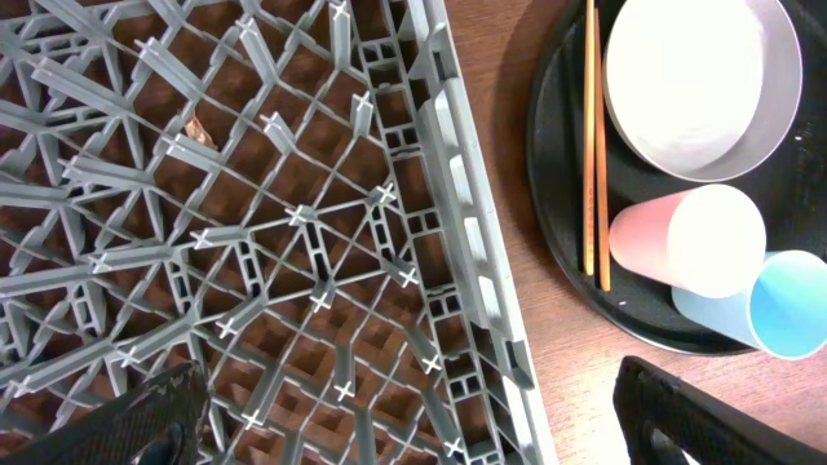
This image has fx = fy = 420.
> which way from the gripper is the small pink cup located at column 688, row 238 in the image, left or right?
Right.
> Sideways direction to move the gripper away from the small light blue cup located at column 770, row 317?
Left.
